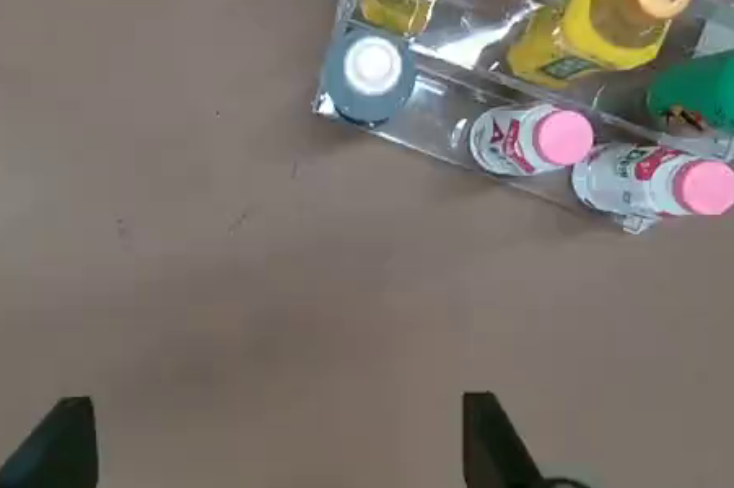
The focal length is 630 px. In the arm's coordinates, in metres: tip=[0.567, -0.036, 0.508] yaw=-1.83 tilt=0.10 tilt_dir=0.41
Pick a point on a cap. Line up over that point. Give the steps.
Cap: pixel (565, 130)
Spot straight below the gripper: (342, 211)
Error right in the picture ≈ 0.164 m
Error up in the picture ≈ 0.076 m
Picture right, in the arm's axes = (cos(yaw), sin(yaw)) = (cos(-1.83), sin(-1.83)) = (-0.256, -0.967)
Picture up, in the arm's axes = (-sin(yaw), cos(yaw)) = (0.967, -0.256)
Move = error right × picture right + error up × picture up = 0.164 × (-0.256, -0.967) + 0.076 × (0.967, -0.256) = (0.032, -0.178) m
Target = tip + move = (0.567, -0.036) + (0.032, -0.178) = (0.599, -0.214) m
Distance to move = √(0.032² + (-0.178)²) = 0.181 m
Lined up before the move (within 0.02 m)? 0.181 ≥ 0.02, so no
